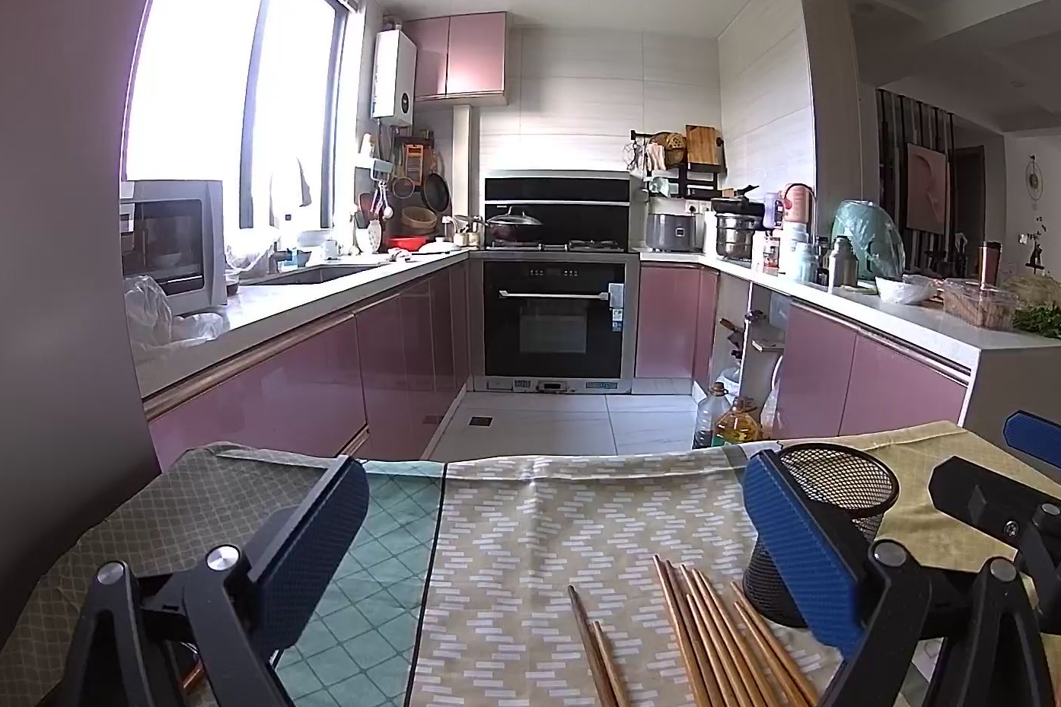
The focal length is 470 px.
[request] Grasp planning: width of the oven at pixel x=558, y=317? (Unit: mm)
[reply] 844 mm
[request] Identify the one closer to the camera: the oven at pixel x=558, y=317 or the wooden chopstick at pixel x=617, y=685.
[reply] the wooden chopstick
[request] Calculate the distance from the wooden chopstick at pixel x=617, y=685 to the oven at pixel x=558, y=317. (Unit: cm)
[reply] 233 cm
